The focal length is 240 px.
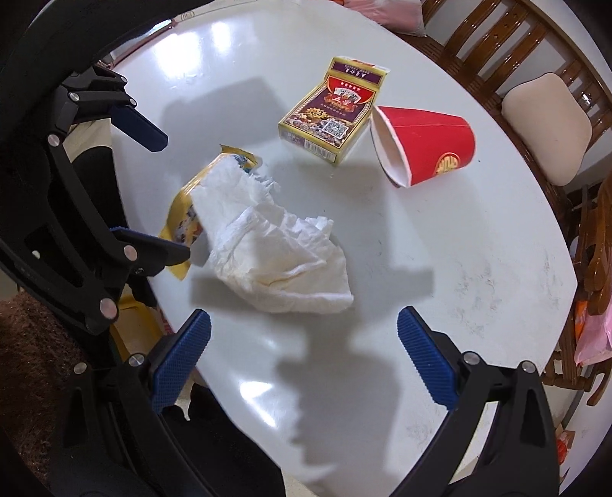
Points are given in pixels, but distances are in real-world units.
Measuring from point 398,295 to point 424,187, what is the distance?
101 millimetres

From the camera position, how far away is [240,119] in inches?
7.69

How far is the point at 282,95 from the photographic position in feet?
0.68

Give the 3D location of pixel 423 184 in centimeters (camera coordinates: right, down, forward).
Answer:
(10.7, -5.6, 19.1)

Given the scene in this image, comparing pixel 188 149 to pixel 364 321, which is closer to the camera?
pixel 364 321

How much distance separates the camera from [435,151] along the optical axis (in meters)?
0.15

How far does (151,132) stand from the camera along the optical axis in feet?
0.43

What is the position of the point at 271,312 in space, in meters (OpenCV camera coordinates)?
(-0.025, 0.046, 0.159)

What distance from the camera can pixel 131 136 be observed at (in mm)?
124

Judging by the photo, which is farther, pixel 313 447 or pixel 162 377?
pixel 313 447

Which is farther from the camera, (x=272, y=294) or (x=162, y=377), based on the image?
(x=272, y=294)

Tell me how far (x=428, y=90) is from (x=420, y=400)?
352mm

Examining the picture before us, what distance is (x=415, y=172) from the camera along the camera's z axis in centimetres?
15.5

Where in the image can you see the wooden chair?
(508, 49)

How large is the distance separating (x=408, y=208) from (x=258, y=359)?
167 mm

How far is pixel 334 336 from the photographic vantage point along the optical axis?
157 millimetres

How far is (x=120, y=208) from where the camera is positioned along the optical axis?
179mm

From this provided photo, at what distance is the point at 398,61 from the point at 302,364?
38.8 cm
